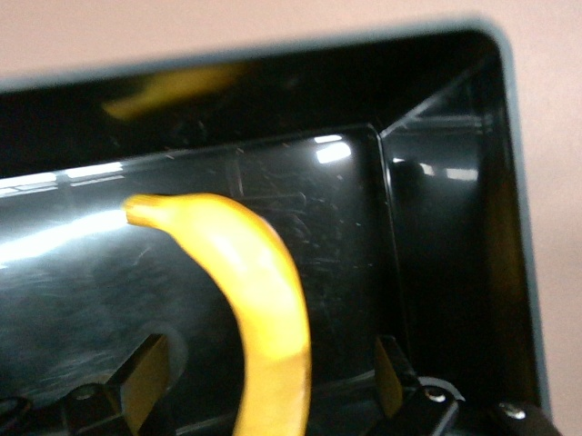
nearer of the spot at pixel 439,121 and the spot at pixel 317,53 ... spot at pixel 317,53
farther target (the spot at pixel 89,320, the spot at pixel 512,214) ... spot at pixel 89,320
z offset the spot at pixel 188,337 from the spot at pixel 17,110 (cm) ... 9
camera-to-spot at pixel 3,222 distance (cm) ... 19
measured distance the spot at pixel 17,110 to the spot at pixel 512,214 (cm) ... 17
